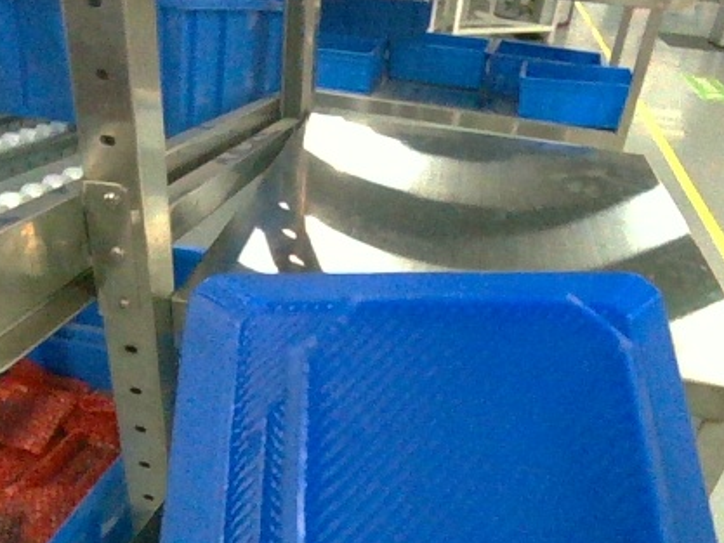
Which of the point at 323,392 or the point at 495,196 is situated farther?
the point at 495,196

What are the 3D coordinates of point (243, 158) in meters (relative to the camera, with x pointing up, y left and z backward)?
(0.140, 0.148, -0.884)

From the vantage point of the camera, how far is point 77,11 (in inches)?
19.60

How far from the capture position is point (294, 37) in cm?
112.1

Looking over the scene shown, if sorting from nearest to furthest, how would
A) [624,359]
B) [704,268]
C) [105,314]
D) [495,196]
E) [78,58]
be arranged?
[624,359] < [78,58] < [105,314] < [704,268] < [495,196]

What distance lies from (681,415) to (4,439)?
1.10 meters

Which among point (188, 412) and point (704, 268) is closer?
point (188, 412)

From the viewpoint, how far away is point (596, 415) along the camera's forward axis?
6.3 centimetres

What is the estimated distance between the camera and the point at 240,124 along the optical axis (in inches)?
39.28

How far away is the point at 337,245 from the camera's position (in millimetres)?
783

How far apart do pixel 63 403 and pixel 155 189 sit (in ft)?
2.06

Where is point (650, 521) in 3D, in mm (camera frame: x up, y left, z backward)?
(-22, -25, -61)

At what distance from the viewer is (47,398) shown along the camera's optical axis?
1079 mm

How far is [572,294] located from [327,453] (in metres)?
0.03

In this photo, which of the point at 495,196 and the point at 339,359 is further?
the point at 495,196

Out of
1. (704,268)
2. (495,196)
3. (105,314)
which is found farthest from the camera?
(495,196)

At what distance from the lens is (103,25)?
0.50m

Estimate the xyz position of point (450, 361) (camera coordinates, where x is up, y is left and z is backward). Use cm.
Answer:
(-0.9, -0.8, -6.7)

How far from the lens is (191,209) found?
716 mm

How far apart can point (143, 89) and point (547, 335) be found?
528 millimetres

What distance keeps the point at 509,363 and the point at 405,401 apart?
10 mm

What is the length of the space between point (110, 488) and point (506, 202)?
60.8 cm

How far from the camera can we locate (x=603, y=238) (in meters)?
0.85
